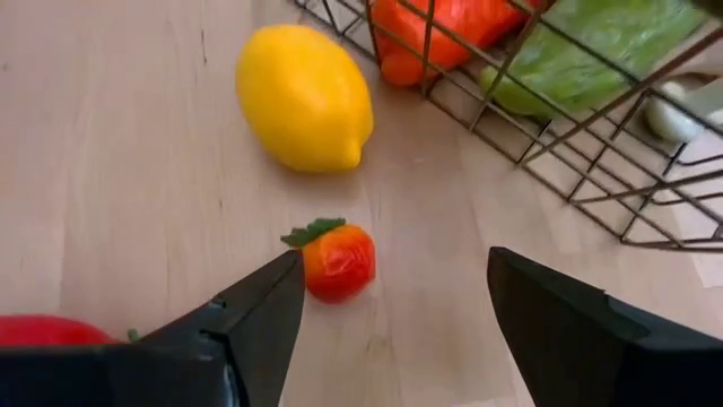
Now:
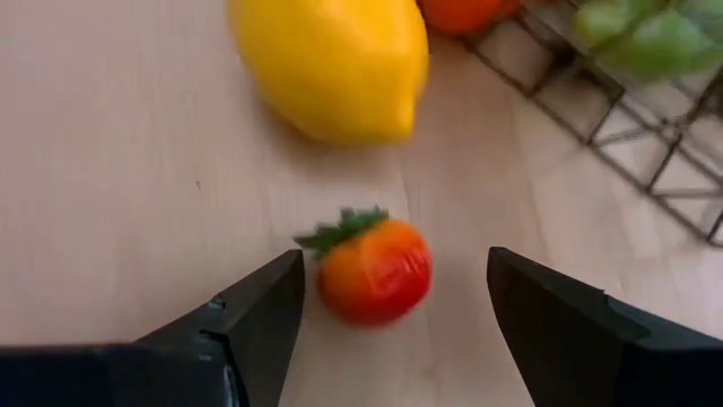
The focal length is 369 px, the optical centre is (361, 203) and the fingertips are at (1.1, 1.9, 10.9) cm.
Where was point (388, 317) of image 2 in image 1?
[340, 296]
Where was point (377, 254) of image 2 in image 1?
[329, 247]
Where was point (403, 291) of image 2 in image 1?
[350, 275]
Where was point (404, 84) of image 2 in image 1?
[350, 130]
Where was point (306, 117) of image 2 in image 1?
[287, 155]
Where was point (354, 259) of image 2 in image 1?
[315, 252]
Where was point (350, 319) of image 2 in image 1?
[314, 295]
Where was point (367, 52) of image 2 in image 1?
[320, 110]
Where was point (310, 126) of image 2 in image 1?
[290, 161]
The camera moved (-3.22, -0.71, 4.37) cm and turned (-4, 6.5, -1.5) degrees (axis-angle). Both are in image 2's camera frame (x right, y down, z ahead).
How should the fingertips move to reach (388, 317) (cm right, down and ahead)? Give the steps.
Match in image 1: (340, 296)
Lens distortion: small
Corrected for the turn = (340, 296) rotated by (4, -6.5, 1.5) degrees = (296, 269)
Disparity in x = 296 - 388 = -92 px
Pixels from centre = 296 - 361 = -65 px
Depth = (focal length · move right - pixels from centre · move ahead) / disparity = (369 · (-3.22) - (-65) · 4.37) / (-92) = (-1188.18 - (-284.05)) / (-92) = -904.13 / (-92) = 9.8 cm
Right of the camera = (x - centre x) · depth / focal length = (388 - 361) · 9.8 / 369 = 0.7 cm
Down from the camera = (y - centre y) · depth / focal length = (317 - 203) · 9.8 / 369 = 3.0 cm
Offset = (right, down, depth) - fingertips = (0.7, 3.0, 9.8) - (1.1, 1.9, 10.9) = (-0.4, 1.1, -1.1) cm
Between the fingers? yes
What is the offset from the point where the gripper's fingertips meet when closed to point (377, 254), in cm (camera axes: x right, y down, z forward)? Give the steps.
Match in image 1: (329, 247)
Lens distortion: small
Corrected for the turn = (329, 247) rotated by (4, -6.5, 1.5) degrees = (286, 220)
Disparity in x = 286 - 377 = -91 px
Pixels from centre = 286 - 361 = -75 px
Depth = (focal length · move right - pixels from centre · move ahead) / disparity = (369 · (-3.22) - (-75) · 4.37) / (-91) = (-1188.18 - (-327.75)) / (-91) = -860.43 / (-91) = 9.5 cm
Right of the camera = (x - centre x) · depth / focal length = (377 - 361) · 9.5 / 369 = 0.4 cm
Down from the camera = (y - centre y) · depth / focal length = (254 - 203) · 9.5 / 369 = 1.3 cm
Offset = (right, down, depth) - fingertips = (0.4, 1.3, 9.5) - (1.1, 1.9, 10.9) = (-0.7, -0.6, -1.4) cm
Between the fingers? maybe
